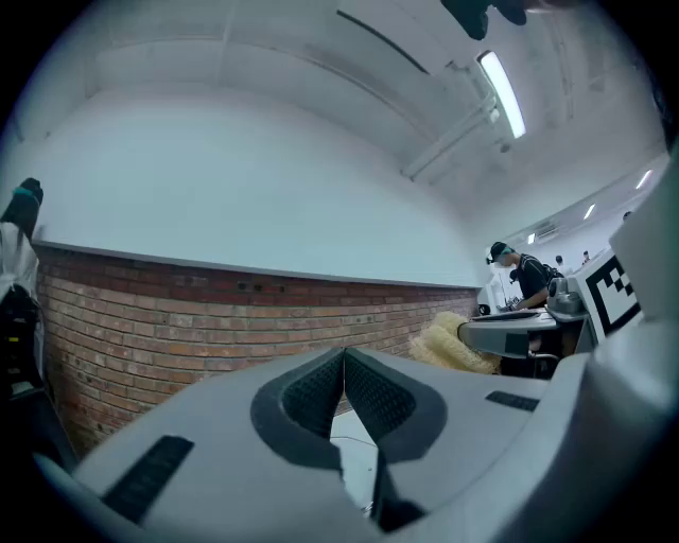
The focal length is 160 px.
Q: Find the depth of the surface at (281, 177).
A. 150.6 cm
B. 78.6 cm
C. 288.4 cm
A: B
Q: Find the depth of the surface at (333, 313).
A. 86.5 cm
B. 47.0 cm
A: A
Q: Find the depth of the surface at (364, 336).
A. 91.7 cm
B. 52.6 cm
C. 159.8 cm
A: A
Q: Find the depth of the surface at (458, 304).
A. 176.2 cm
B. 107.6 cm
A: A
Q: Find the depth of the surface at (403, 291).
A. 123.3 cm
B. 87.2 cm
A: A
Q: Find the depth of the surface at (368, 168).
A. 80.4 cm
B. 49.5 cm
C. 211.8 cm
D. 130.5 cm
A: D
